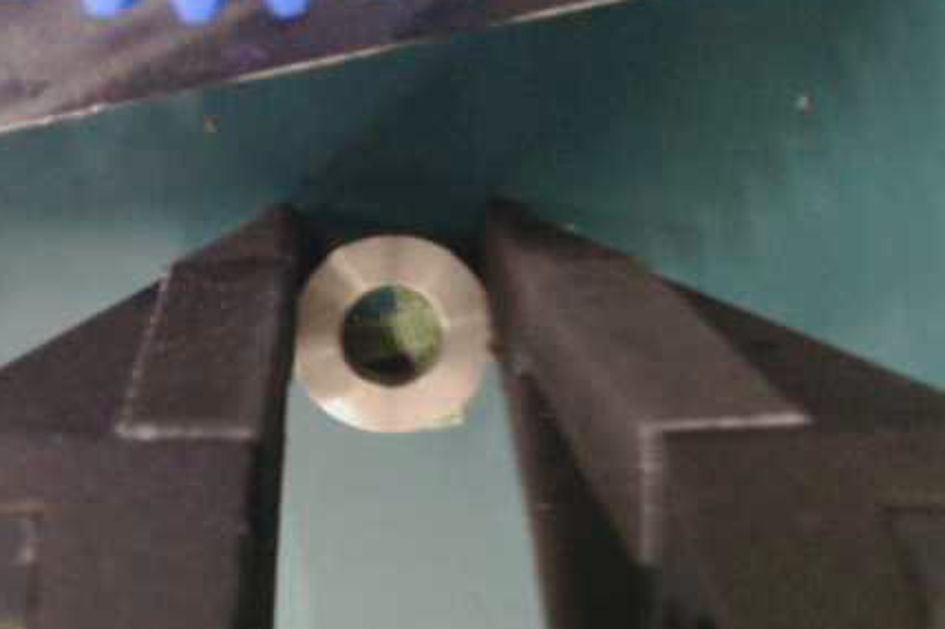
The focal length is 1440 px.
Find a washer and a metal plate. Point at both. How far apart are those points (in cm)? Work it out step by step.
Washer: at (391, 334), depth ≈ 17.1 cm
Metal plate: at (47, 98), depth ≈ 14.1 cm
Gap in the image plane ≈ 4.4 cm
Depth gap = 17.1 − 14.1 = 3.0 cm
Straight-line distance = √(gap in the image plane² + depth gap²) = √(4.4² + 3.0²) = 5.3 cm
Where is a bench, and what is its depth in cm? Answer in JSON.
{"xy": [840, 98], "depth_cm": 16.6}
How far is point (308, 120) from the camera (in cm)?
16.6
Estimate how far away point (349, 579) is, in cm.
17.9
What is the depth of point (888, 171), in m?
0.17
